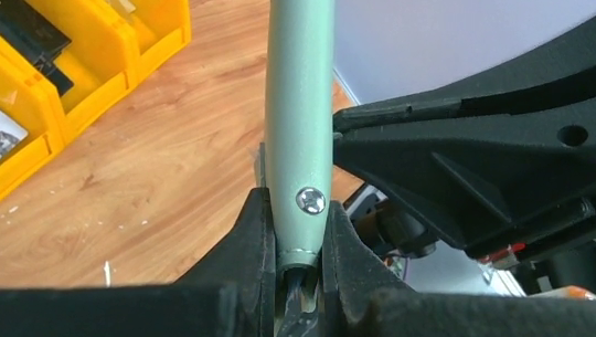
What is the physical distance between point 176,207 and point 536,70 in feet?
1.476

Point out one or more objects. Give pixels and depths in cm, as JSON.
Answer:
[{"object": "card holder", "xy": [73, 93], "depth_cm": 51.3}]

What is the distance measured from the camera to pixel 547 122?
6.07 inches

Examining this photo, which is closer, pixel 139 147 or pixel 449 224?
pixel 449 224

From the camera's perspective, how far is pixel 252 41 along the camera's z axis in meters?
0.758

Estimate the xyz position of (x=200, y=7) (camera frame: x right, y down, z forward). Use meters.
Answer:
(-0.148, -0.245, 0.711)

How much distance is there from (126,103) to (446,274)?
61.1 centimetres

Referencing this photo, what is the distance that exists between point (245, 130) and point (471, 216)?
0.505 m

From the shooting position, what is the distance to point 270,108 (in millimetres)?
123

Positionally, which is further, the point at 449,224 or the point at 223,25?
the point at 223,25

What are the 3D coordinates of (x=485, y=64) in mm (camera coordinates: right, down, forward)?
(326, -181, 815)

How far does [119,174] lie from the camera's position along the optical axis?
1.702 feet

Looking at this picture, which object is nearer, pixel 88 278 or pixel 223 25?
pixel 88 278

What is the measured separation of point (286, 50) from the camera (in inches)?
4.95

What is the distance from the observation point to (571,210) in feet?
0.559

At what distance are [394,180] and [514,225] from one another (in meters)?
0.052

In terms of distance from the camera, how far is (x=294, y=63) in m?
0.123

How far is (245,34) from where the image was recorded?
2.473ft
